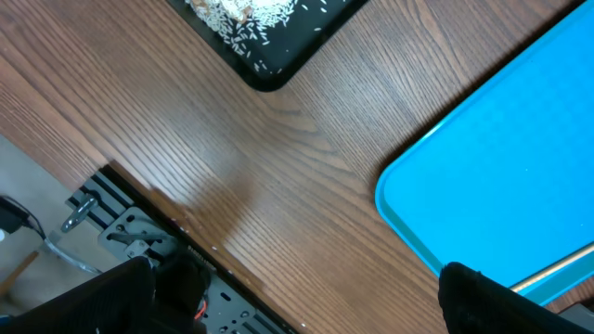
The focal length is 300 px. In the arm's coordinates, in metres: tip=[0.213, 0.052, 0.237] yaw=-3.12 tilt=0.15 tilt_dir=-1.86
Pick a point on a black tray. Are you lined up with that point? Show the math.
Black tray: at (295, 41)
Going straight down, the gripper lands at: (288, 127)
Offset right in the picture ≈ 0.007 m
Offset up in the picture ≈ 0.089 m
Picture right, in the arm's axes = (cos(yaw), sin(yaw)) = (cos(-3.12), sin(-3.12)) = (-1.000, -0.022)
Picture up, in the arm's axes = (-sin(yaw), cos(yaw)) = (0.022, -1.000)
Move = offset right × picture right + offset up × picture up = 0.007 × (-1.000, -0.022) + 0.089 × (0.022, -1.000) = (-0.005, -0.089) m
Goal = tip + move = (0.213, 0.052) + (-0.005, -0.089) = (0.208, -0.037) m
Distance to move = √((-0.005)² + (-0.089)²) = 0.089 m
Lined up (within 0.02 m)? 0.089 ≥ 0.02, so no
